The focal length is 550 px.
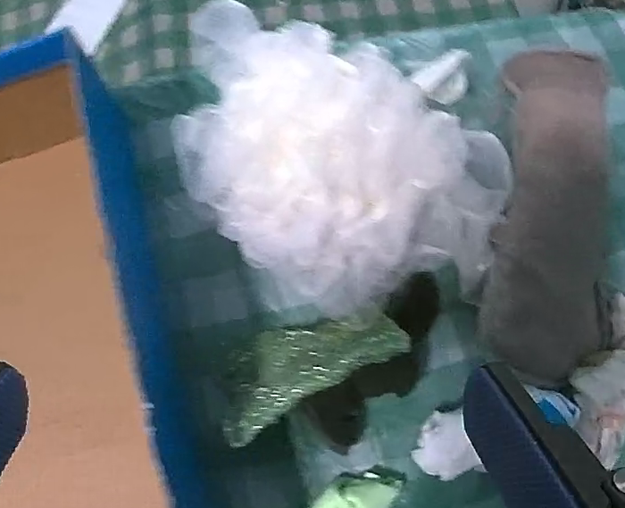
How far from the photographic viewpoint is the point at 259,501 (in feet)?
0.991

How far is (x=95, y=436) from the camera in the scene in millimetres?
308

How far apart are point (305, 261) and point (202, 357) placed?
0.333 feet

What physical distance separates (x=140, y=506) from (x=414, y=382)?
17.9 centimetres

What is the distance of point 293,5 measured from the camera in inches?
30.87

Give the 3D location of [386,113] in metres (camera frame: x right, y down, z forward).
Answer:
(0.035, -0.064, 0.248)

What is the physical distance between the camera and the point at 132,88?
370 mm

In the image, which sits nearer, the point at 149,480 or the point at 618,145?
the point at 149,480

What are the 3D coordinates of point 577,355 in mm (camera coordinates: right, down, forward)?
(153, 60, 287)

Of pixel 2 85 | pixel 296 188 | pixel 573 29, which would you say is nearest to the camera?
pixel 296 188

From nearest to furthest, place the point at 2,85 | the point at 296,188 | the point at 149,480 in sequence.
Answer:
the point at 296,188
the point at 2,85
the point at 149,480

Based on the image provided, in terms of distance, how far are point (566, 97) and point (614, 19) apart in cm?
18.1

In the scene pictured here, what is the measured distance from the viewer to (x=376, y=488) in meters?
0.286

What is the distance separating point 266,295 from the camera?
33.4cm

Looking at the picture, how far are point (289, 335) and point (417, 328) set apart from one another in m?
0.075

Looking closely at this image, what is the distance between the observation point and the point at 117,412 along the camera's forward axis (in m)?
0.312

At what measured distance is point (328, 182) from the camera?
245 millimetres

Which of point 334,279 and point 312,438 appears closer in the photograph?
point 334,279

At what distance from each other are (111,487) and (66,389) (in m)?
0.068

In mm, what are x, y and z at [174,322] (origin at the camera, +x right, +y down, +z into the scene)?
(-84, 43, 329)

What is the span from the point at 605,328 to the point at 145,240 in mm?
287

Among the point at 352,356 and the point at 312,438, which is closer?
the point at 352,356

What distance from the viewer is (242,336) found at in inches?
12.92
